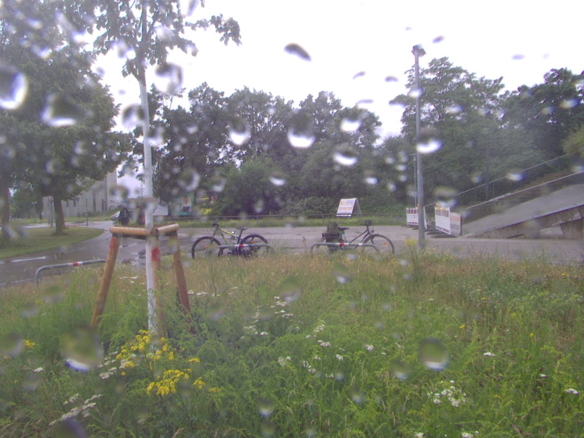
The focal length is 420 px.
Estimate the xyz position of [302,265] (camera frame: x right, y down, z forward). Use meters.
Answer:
(0.17, 0.79, 7.29)

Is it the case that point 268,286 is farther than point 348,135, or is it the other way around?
point 348,135

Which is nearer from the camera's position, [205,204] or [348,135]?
[205,204]

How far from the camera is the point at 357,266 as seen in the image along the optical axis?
8099mm

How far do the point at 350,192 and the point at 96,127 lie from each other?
24.8m

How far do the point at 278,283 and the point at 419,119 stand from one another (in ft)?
15.3

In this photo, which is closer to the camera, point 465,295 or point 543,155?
point 465,295

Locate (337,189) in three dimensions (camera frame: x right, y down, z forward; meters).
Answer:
(4.82, -2.98, 45.12)

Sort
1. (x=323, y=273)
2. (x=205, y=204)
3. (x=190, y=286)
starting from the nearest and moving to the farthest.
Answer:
(x=190, y=286), (x=323, y=273), (x=205, y=204)

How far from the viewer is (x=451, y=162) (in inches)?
1552

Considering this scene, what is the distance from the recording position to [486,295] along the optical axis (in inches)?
189

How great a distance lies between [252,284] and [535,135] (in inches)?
1491

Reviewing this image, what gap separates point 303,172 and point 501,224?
32.3m

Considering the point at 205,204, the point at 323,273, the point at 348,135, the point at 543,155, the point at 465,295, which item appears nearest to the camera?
the point at 465,295

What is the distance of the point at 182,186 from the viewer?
47.4 metres

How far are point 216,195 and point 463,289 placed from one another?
42498mm

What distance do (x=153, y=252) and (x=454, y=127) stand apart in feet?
140

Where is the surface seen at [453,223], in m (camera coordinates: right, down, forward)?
(6.54, 0.18, 17.66)

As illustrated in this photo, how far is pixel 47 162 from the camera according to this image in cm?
1553

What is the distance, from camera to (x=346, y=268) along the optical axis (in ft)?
22.9

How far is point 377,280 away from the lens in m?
6.20

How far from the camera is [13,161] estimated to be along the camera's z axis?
59.3 feet

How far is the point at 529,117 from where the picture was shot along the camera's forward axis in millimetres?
41638
